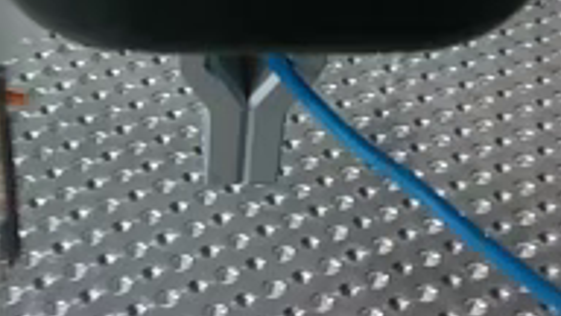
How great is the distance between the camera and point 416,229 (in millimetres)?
411

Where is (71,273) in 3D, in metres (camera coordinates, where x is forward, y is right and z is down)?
(0.364, -0.086, 0.048)

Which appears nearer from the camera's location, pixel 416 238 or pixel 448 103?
pixel 416 238

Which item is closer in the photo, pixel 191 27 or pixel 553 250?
pixel 191 27

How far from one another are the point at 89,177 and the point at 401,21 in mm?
325

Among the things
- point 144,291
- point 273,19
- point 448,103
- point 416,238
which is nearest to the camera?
point 273,19

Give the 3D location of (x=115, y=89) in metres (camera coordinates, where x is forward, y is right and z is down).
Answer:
(0.451, -0.085, -0.035)

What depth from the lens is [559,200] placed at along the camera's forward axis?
1.444 ft

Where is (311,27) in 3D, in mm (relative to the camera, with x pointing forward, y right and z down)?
(92, 3, -13)

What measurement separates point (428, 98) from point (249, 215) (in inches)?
5.34

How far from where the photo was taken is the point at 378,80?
19.22 inches

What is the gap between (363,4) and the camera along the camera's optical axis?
9.0 centimetres

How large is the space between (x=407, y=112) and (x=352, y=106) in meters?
0.03

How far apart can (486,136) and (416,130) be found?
0.117 ft

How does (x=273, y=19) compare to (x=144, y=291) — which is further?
(x=144, y=291)

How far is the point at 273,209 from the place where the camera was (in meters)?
0.41

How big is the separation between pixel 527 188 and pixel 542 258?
0.153 ft

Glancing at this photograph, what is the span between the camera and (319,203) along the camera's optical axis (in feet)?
1.36

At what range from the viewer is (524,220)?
0.43 metres

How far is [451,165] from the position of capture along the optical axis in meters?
0.45

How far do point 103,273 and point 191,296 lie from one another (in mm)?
37

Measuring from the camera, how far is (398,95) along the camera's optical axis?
481 millimetres

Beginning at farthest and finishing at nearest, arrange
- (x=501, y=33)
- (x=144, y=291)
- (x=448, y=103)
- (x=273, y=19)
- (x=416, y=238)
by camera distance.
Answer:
(x=501, y=33)
(x=448, y=103)
(x=416, y=238)
(x=144, y=291)
(x=273, y=19)
